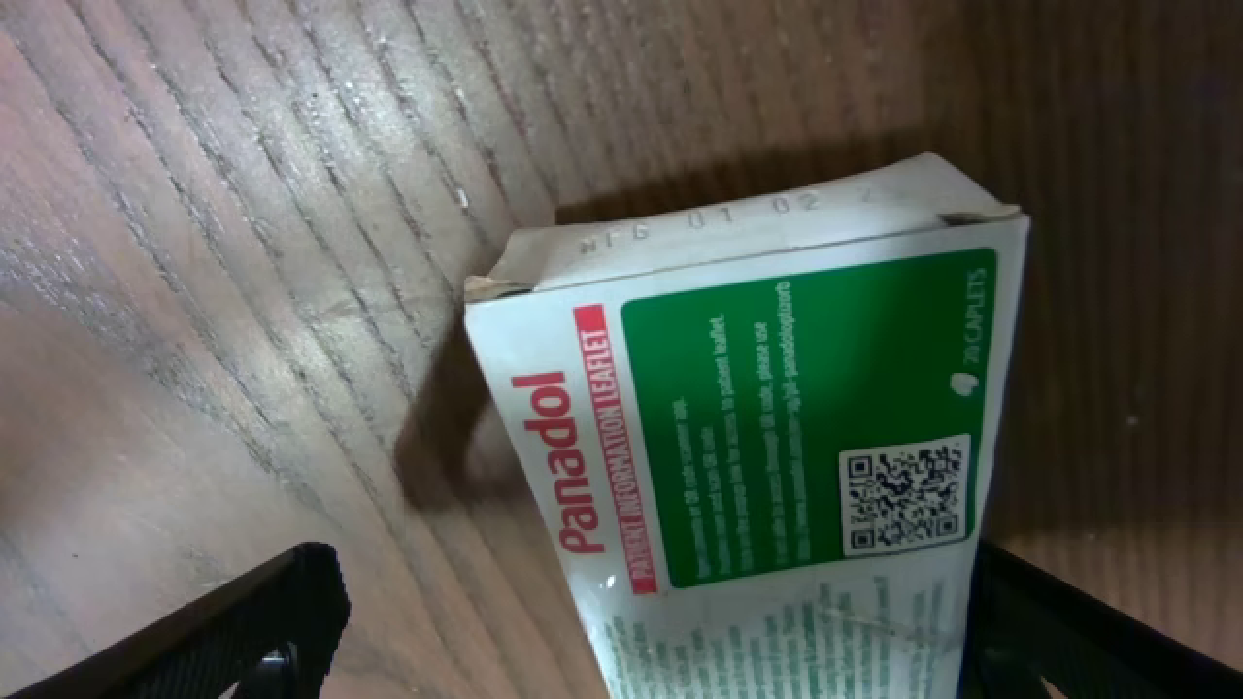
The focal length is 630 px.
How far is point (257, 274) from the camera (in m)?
0.092
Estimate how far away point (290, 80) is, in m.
0.080
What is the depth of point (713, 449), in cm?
6.5
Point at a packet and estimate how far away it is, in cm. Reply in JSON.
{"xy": [744, 350], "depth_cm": 6.1}
